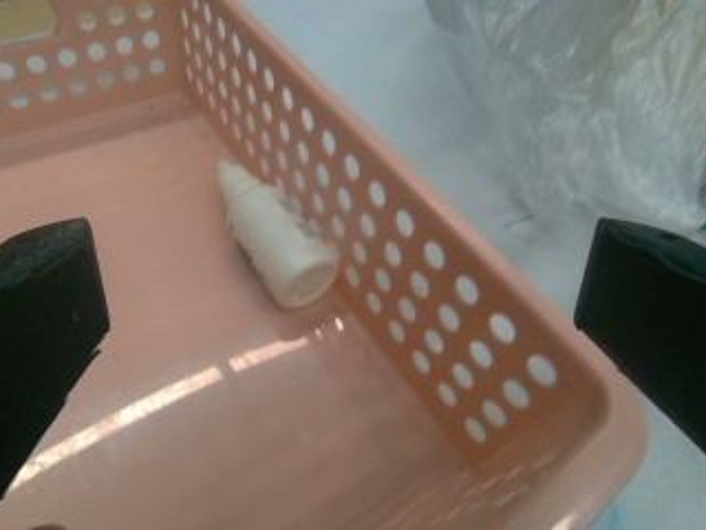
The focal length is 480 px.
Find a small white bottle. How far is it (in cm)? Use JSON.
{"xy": [279, 237], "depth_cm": 19.8}
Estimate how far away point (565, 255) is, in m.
0.24
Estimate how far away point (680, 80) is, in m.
0.15
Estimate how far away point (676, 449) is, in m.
0.19
